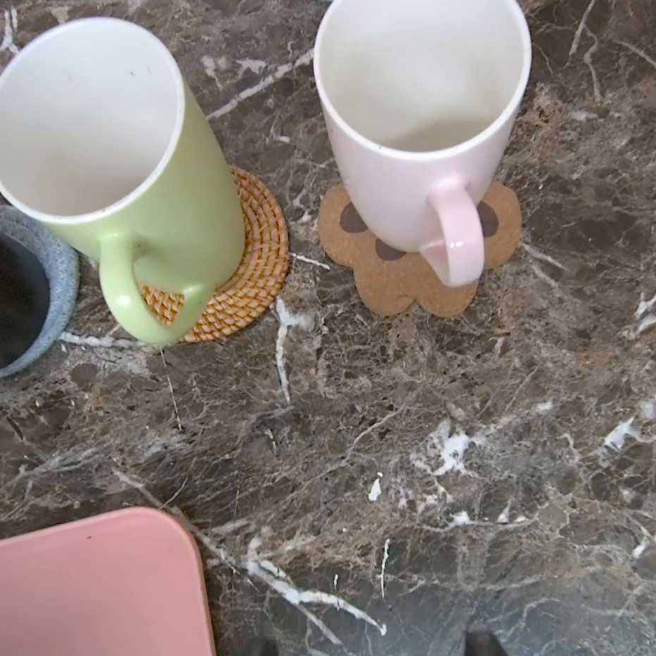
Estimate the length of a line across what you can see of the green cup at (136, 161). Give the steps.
Physical size: about 7.2 cm
Opposite edges: (57, 234), (198, 106)
Size in pixels = sqrt((198 - 57)^2 + (234 - 106)^2) = 190 px
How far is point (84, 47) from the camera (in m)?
0.196
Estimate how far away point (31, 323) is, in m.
0.274
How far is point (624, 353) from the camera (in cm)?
26.4
